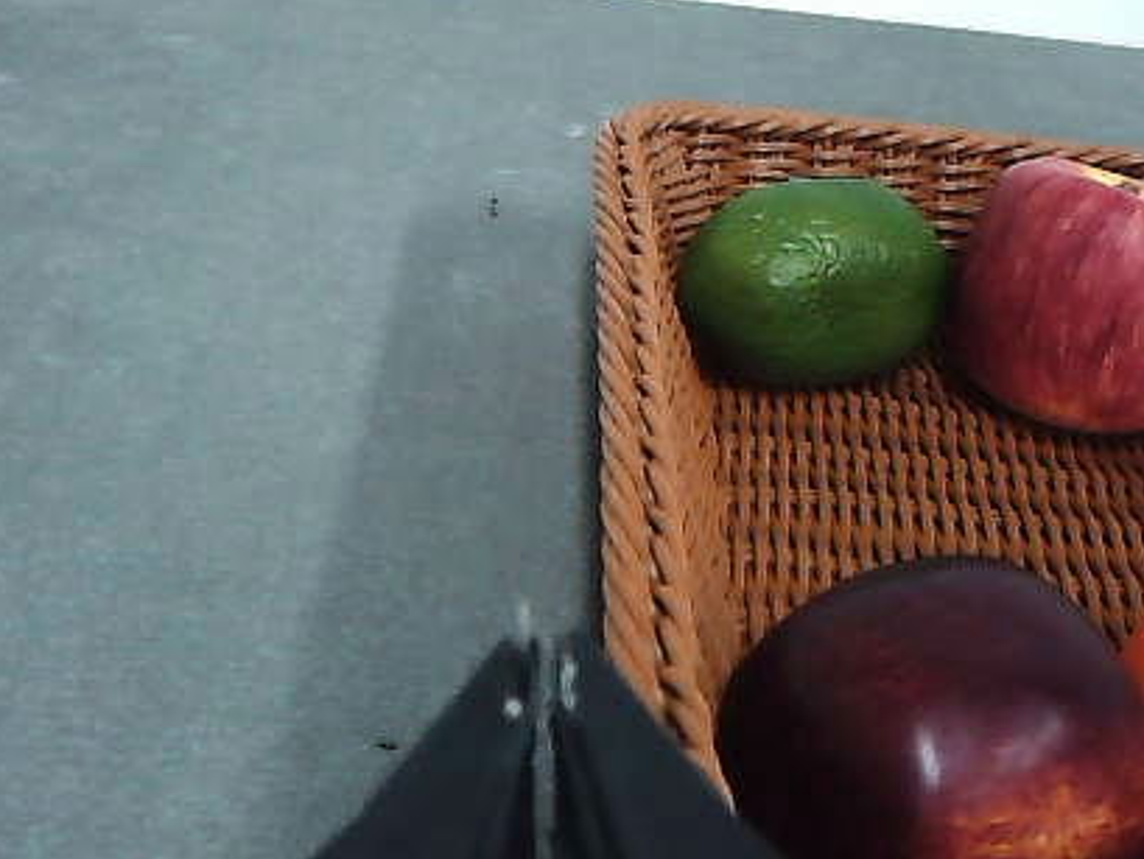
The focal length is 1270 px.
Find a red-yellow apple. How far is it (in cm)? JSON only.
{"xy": [1100, 278], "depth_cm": 32.3}
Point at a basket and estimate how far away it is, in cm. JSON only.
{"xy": [748, 496], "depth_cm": 32.2}
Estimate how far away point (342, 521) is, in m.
0.316
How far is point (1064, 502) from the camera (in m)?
0.336
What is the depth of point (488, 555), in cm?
31.1
